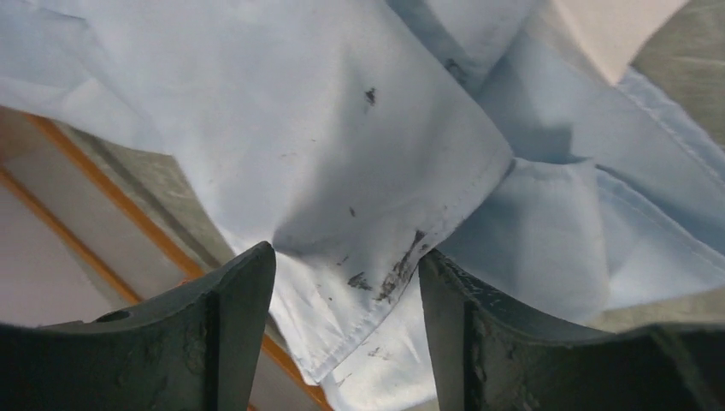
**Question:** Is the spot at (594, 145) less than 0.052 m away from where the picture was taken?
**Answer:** no

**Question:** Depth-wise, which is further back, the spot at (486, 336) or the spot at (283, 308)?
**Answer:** spot at (283, 308)

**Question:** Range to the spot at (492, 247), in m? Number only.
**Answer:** 0.139

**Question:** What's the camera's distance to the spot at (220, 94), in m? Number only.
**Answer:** 0.135

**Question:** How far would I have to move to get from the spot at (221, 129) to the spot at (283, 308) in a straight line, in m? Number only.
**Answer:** 0.078

